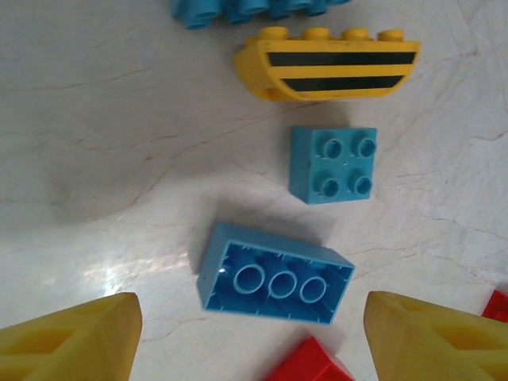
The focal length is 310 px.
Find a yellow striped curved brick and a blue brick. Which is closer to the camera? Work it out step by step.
Yellow striped curved brick: at (313, 67), depth: about 10.3 cm
Blue brick: at (258, 273), depth: about 12.9 cm
Depths: 10.3 < 12.9
Closer: yellow striped curved brick
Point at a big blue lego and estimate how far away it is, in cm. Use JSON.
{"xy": [196, 13], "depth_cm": 9.4}
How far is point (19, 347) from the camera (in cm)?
6.5
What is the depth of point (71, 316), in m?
0.07
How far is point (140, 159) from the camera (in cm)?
12.3
